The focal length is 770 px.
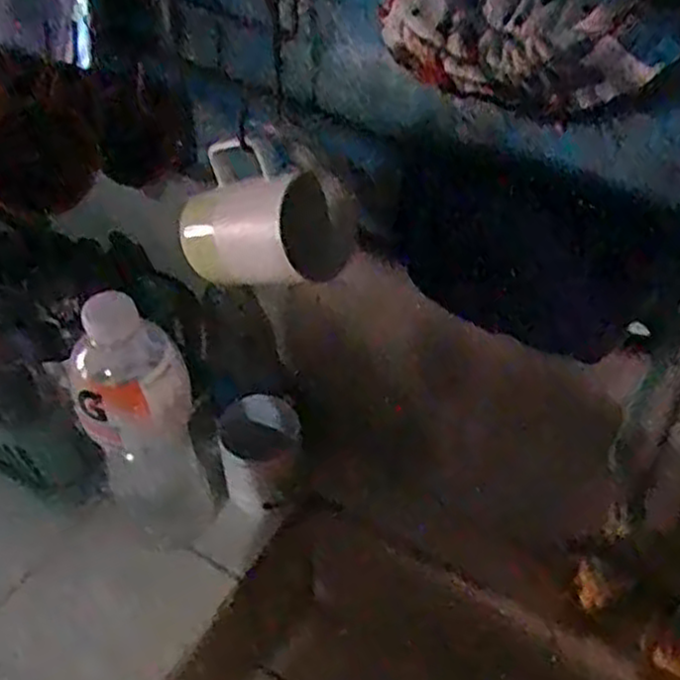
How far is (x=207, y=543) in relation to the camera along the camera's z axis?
779 mm

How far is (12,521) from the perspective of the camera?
77.1 cm

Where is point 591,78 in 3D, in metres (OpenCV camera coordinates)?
(0.120, -0.125, 0.370)

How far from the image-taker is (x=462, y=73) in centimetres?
39.1

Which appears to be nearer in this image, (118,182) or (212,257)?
(212,257)

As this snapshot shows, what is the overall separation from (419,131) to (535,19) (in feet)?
0.551

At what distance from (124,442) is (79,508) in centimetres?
18.8

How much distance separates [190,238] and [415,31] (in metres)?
0.251

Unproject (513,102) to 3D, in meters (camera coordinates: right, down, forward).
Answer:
(0.088, -0.121, 0.393)

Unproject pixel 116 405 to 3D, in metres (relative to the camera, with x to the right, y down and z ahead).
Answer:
(-0.171, 0.050, 0.584)

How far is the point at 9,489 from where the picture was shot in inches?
30.79

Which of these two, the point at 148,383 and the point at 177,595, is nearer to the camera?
the point at 148,383

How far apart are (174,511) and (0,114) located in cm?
41.1

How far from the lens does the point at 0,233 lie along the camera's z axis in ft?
2.497

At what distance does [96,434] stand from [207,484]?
16.0cm

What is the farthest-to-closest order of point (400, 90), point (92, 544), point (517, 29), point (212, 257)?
1. point (92, 544)
2. point (212, 257)
3. point (400, 90)
4. point (517, 29)

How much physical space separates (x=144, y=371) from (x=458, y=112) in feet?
1.029

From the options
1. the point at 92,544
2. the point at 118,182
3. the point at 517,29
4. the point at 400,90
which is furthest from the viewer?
the point at 92,544

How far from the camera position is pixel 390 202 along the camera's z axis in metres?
0.580

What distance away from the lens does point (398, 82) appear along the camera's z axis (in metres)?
0.525

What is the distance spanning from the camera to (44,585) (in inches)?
29.28

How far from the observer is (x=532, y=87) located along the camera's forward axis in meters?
0.375

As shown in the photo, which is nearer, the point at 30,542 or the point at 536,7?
the point at 536,7
